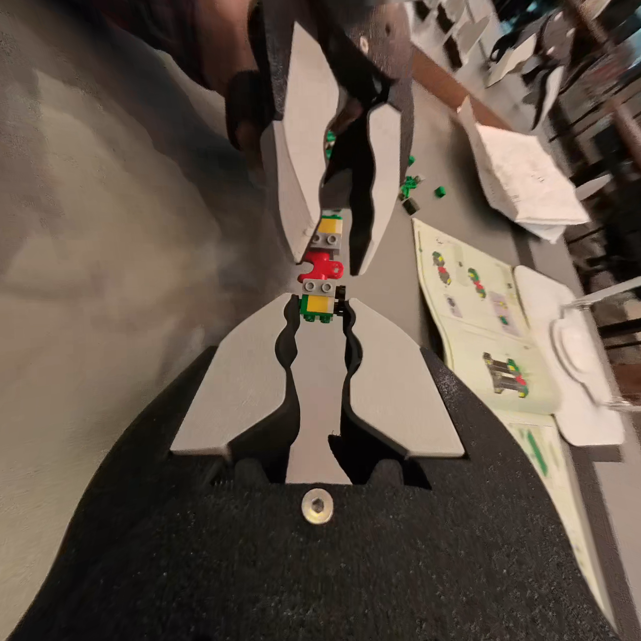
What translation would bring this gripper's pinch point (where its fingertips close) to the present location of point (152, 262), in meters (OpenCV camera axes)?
(-0.096, -0.023, 0.010)

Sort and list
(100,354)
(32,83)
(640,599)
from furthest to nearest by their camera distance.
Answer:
(640,599), (32,83), (100,354)

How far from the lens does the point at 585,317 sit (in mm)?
425

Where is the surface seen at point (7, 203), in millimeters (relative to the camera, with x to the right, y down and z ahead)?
(-152, -57, 131)

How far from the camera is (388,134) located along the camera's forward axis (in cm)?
14.5

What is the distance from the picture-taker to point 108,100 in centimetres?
17.1

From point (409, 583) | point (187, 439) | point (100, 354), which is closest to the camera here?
point (409, 583)

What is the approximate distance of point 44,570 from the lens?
0.330 ft

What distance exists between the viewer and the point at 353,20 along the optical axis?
0.395 feet

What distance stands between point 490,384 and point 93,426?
27.4 centimetres

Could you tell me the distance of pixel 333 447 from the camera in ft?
0.551

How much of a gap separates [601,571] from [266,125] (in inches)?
17.39

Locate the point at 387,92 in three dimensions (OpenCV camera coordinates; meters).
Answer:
(0.036, -0.122, 0.144)

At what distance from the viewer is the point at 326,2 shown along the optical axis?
111mm

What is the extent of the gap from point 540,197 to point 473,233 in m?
0.120

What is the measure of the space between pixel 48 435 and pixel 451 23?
2.412 feet

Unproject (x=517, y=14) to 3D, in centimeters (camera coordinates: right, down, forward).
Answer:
(195.8, -304.1, 267.6)

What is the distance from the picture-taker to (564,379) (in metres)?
0.327

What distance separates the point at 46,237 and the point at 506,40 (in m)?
0.780

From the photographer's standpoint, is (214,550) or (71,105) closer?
(214,550)

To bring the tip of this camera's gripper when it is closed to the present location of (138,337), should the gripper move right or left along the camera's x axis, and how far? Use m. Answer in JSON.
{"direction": "left", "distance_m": 0.094}

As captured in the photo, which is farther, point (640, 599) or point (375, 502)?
point (640, 599)

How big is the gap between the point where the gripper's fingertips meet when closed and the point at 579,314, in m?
0.465

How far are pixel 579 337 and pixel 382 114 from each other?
1.336 feet

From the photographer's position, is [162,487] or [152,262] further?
[152,262]

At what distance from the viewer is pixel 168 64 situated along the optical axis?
204 millimetres

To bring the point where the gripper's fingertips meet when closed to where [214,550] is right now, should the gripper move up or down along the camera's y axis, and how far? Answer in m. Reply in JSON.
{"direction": "down", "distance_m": 0.047}
